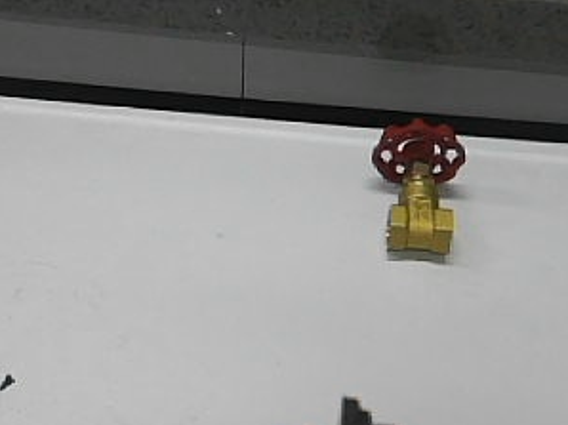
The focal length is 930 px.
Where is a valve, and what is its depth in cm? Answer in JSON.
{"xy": [418, 155], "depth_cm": 52.5}
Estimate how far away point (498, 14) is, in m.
0.535
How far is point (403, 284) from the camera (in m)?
0.487
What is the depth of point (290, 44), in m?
0.559
